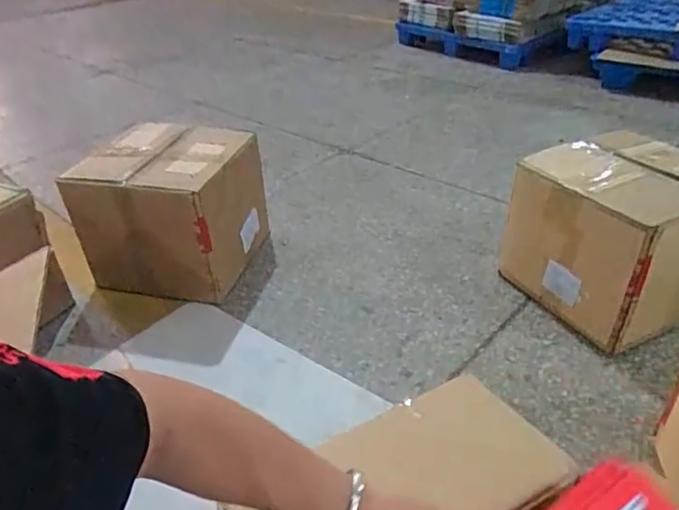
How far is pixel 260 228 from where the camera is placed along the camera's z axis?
1.678m

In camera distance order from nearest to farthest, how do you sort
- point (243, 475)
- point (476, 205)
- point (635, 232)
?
point (243, 475) < point (635, 232) < point (476, 205)

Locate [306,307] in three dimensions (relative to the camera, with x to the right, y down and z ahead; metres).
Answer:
(-0.087, 0.140, 1.429)

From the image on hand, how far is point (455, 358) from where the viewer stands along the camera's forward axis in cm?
123.8

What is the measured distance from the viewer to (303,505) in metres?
0.455

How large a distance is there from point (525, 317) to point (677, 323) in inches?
13.36

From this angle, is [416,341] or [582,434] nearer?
[582,434]

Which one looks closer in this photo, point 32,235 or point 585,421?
point 585,421

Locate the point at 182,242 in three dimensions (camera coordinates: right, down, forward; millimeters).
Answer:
(-395, -32, 1346)

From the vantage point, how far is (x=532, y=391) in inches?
45.14

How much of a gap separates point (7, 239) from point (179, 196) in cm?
45.2

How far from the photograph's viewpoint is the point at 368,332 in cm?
132.2

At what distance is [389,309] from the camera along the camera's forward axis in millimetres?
1436

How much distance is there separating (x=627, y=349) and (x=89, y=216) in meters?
1.388

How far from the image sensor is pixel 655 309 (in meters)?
1.221

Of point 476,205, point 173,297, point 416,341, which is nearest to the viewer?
point 416,341

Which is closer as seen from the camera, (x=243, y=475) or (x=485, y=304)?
(x=243, y=475)

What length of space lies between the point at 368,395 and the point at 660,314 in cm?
70.2

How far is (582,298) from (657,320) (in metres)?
0.176

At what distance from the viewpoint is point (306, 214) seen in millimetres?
1892

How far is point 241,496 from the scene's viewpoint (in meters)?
0.440

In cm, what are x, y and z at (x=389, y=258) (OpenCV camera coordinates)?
(15.1, 1.0, 163.1)

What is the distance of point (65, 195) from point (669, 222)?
1.416 m
